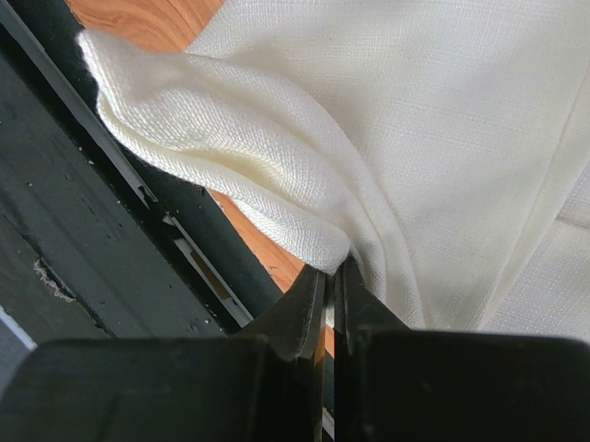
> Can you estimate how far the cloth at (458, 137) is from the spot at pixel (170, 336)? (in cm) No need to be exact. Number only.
16
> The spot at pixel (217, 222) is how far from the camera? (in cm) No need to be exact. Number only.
19
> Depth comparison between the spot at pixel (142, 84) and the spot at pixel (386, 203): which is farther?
spot at pixel (386, 203)
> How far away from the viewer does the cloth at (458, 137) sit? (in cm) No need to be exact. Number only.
12
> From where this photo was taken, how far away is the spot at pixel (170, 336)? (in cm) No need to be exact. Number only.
20
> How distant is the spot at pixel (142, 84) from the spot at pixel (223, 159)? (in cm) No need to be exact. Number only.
3
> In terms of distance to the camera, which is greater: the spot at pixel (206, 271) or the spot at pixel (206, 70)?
spot at pixel (206, 271)
